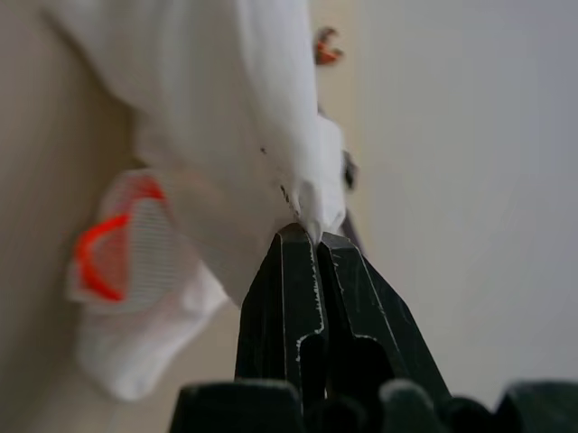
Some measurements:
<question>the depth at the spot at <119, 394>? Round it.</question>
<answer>About 22 cm from the camera.</answer>
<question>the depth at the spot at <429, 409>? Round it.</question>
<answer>About 5 cm from the camera.</answer>
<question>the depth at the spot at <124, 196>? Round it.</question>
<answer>About 18 cm from the camera.</answer>
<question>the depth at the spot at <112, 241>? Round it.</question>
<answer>About 17 cm from the camera.</answer>
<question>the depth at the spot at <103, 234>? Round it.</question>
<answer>About 18 cm from the camera.</answer>
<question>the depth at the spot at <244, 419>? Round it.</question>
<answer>About 4 cm from the camera.</answer>
